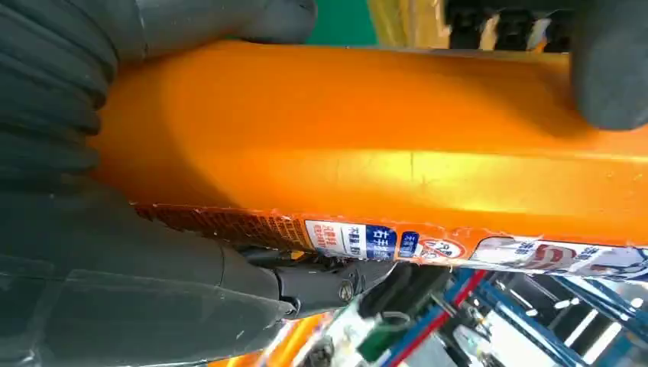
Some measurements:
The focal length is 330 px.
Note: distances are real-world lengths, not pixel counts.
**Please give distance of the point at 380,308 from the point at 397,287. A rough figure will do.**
7 centimetres

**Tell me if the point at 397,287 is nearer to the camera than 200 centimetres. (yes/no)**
yes

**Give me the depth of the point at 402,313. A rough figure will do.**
98 centimetres

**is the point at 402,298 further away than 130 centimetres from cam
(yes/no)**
no

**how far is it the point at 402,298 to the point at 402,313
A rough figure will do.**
4 centimetres

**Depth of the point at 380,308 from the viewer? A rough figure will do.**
91 centimetres

